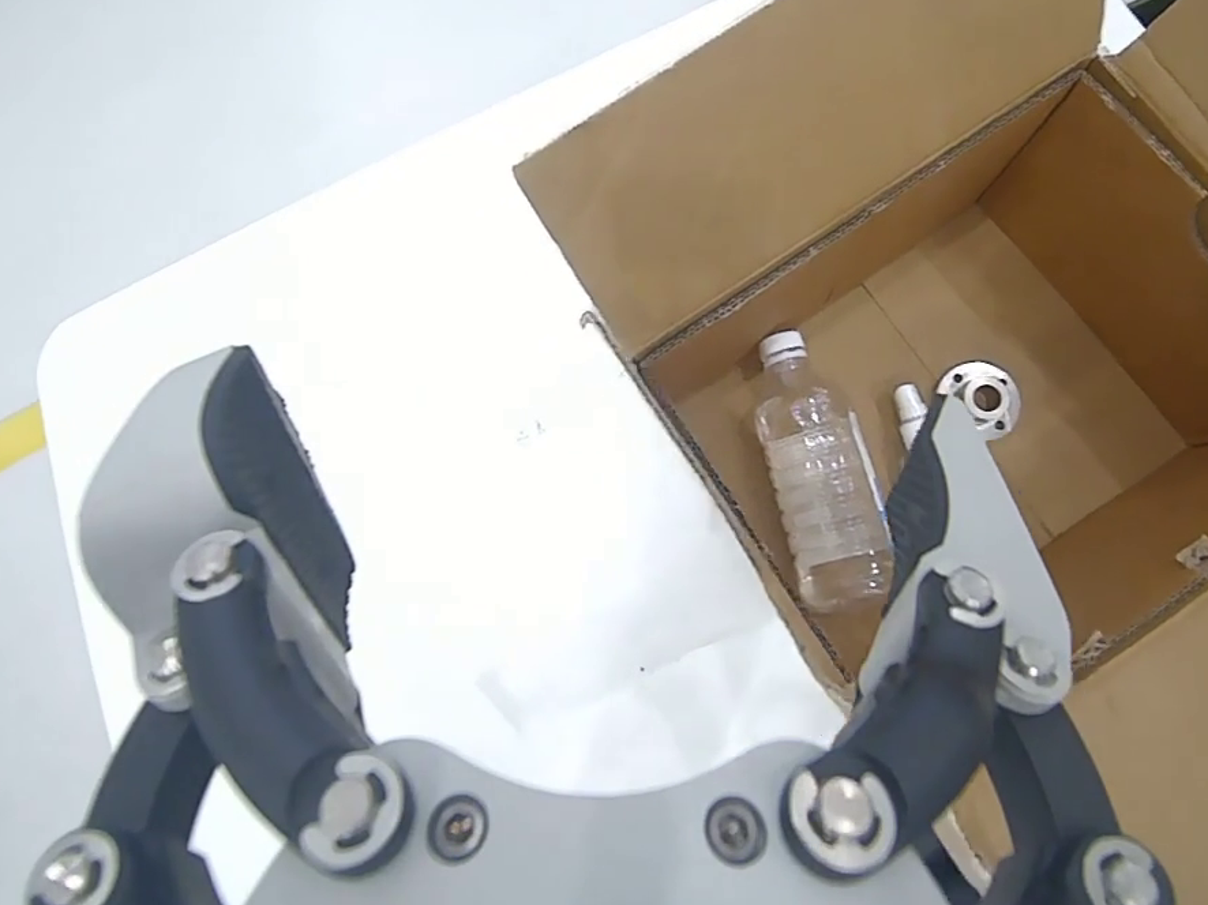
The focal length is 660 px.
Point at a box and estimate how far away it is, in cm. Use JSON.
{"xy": [788, 188], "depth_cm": 31.0}
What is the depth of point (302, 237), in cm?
56.2
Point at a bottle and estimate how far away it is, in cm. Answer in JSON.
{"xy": [824, 494], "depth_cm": 41.2}
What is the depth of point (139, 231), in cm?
133.6
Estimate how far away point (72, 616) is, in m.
1.162
